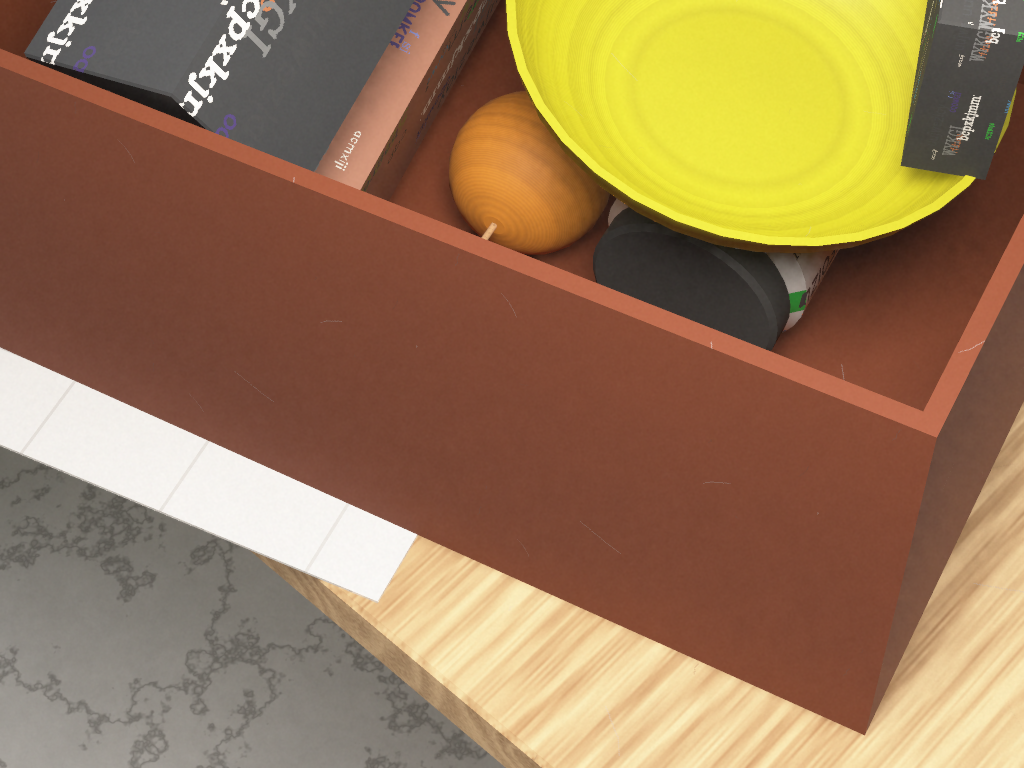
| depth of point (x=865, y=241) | 63 cm |
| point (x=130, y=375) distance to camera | 72 cm |
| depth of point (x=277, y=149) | 62 cm |
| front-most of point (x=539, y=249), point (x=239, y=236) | point (x=239, y=236) |
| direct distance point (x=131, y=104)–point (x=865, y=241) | 23 cm |
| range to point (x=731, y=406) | 55 cm |
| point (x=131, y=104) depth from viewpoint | 59 cm |
